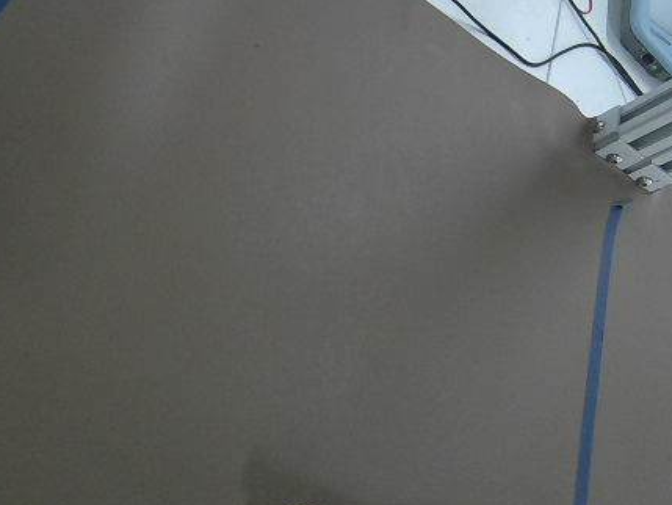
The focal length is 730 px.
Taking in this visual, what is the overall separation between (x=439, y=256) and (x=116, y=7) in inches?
8.75

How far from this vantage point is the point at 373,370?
0.376 m

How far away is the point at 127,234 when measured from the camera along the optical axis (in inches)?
12.94

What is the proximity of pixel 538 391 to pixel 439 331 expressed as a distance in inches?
2.94

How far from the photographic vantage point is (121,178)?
33.6cm

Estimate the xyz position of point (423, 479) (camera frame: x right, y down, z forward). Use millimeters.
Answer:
(44, 113, 371)

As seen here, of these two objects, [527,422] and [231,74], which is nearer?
[231,74]

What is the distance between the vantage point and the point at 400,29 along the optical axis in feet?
1.537

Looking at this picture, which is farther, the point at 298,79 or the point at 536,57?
the point at 536,57

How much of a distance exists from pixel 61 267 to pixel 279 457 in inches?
5.07

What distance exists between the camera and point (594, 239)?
1.656 feet

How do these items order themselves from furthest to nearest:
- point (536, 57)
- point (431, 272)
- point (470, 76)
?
point (536, 57), point (470, 76), point (431, 272)

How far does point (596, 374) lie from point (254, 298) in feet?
0.774

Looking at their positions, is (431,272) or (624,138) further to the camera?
(624,138)

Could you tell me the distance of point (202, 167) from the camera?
0.360 meters

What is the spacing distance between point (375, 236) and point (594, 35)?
508mm

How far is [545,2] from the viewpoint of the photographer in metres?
0.755

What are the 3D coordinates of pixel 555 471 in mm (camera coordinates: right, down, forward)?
(123, 123, 419)

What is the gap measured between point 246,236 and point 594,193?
0.278m

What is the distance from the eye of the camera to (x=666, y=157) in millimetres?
513

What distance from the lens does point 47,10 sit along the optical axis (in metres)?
0.341

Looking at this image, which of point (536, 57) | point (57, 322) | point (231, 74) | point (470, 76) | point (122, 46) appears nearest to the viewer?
point (57, 322)

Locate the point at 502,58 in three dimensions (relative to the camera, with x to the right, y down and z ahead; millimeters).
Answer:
(116, -136, 512)
